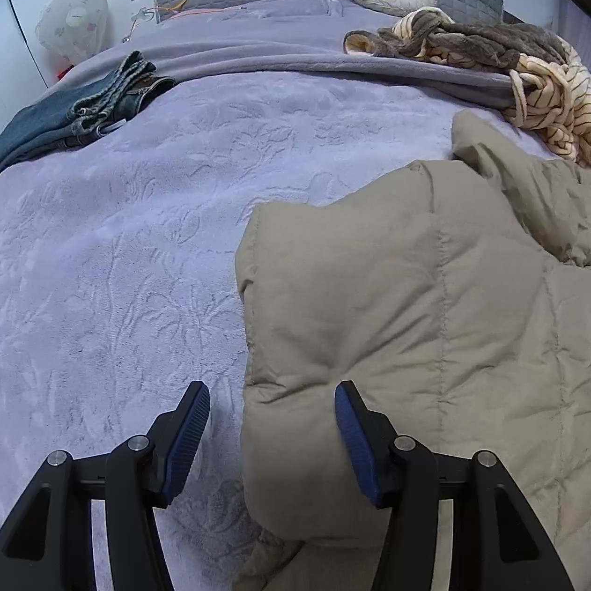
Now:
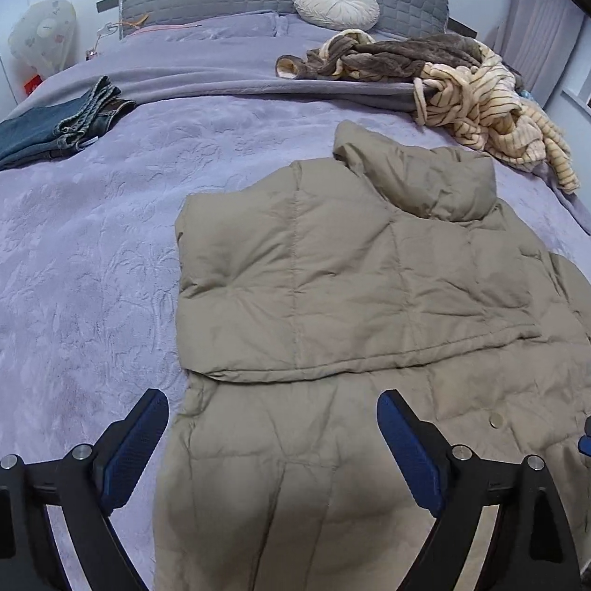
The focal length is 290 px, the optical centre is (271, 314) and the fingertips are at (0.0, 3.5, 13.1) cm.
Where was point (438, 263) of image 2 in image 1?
[590, 339]
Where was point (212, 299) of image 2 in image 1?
[310, 412]
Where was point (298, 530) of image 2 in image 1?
out of view
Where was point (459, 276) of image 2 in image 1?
out of view
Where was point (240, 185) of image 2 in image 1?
[333, 190]
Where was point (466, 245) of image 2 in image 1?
out of view
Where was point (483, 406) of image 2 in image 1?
out of view
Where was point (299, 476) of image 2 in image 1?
out of view
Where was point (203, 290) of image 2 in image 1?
[292, 391]
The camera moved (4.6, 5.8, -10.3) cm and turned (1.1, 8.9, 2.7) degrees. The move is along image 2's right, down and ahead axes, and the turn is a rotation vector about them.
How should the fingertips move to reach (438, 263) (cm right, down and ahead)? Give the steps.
Same point in image 1: (590, 339)
Lens distortion: too large to triangulate
Estimated depth ≈ 24.0 cm
Right of the camera ≈ 15.8 cm
Down from the camera ≈ -4.8 cm
From the fingertips = (right, down, depth) − fingertips = (15.8, -4.8, 24.0) − (0.0, 3.5, 13.1) = (15.8, -8.3, 10.9) cm
Would closing now pinch that exact spot? no
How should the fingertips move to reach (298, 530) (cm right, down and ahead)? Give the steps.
Same point in image 1: out of view, so can't triangulate
Estimated depth ≈ 15.5 cm
Right of the camera ≈ 1.8 cm
Down from the camera ≈ 14.6 cm
From the fingertips = (right, down, depth) − fingertips = (1.8, 14.6, 15.5) − (0.0, 3.5, 13.1) = (1.8, 11.1, 2.4) cm
Would closing now pinch that exact spot? no
